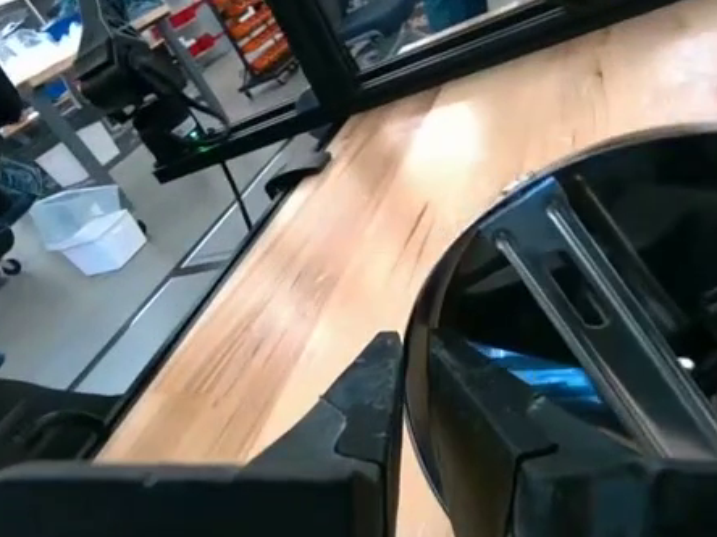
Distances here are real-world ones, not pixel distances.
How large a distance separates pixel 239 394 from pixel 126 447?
6.3 cm

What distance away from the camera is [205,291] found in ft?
1.133

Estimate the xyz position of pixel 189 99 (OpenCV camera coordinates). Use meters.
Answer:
(-0.201, -0.202, 0.625)

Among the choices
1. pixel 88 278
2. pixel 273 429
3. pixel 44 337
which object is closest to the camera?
pixel 273 429

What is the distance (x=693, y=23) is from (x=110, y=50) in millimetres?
533

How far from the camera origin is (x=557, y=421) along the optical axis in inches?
2.62

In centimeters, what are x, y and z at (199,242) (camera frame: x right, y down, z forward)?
(-74.2, -12.1, 245.5)

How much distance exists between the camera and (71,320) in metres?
2.408

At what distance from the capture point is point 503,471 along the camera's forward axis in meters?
0.067

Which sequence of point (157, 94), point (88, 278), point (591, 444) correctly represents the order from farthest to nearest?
point (88, 278) > point (157, 94) > point (591, 444)

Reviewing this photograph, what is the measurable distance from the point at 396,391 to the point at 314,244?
0.249m

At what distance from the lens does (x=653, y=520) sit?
0.125 feet

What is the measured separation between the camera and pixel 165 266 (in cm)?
240.1

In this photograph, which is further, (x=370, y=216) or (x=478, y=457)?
(x=370, y=216)

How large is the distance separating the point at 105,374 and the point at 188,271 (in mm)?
585

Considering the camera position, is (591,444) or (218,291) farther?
(218,291)

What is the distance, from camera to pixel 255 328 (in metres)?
0.277

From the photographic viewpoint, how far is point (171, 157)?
619 millimetres

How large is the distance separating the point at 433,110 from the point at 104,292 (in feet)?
8.128

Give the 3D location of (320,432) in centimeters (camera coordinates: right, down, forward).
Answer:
(-0.5, 2.0, 6.4)

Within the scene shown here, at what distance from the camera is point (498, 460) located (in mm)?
68

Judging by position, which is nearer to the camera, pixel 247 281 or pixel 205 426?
pixel 205 426

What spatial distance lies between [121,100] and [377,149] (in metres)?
0.344
